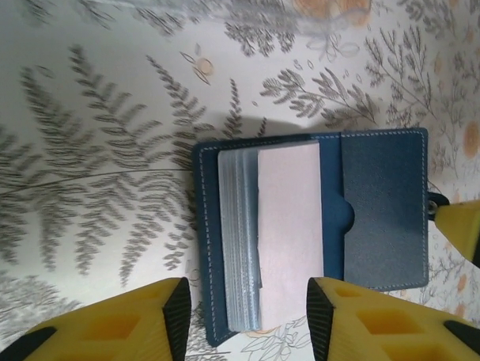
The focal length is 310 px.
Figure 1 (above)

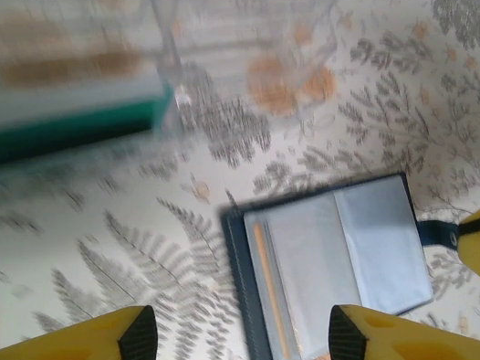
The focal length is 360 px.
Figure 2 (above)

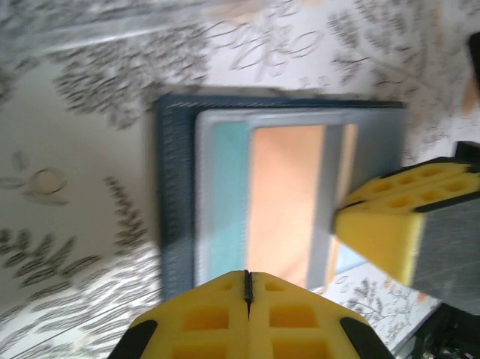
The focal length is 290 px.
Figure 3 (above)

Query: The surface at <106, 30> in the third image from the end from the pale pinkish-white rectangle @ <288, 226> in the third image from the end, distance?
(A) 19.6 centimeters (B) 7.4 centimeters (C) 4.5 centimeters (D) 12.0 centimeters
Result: (D) 12.0 centimeters
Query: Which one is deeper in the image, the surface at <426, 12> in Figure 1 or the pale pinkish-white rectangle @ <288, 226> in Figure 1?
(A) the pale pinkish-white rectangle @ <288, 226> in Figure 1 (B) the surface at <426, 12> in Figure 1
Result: (B) the surface at <426, 12> in Figure 1
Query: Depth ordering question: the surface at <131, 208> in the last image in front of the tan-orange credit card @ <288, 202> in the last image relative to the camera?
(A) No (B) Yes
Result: (B) Yes
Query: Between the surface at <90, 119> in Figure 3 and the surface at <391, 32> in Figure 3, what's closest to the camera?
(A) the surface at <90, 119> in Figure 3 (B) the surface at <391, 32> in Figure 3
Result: (A) the surface at <90, 119> in Figure 3
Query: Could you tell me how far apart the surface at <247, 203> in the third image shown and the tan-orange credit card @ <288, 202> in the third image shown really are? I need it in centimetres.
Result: 2.2 centimeters
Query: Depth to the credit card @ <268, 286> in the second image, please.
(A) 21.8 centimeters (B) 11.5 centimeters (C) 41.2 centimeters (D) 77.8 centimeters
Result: (A) 21.8 centimeters
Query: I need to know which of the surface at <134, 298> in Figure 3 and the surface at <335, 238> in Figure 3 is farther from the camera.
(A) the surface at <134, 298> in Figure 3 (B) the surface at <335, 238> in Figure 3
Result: (B) the surface at <335, 238> in Figure 3
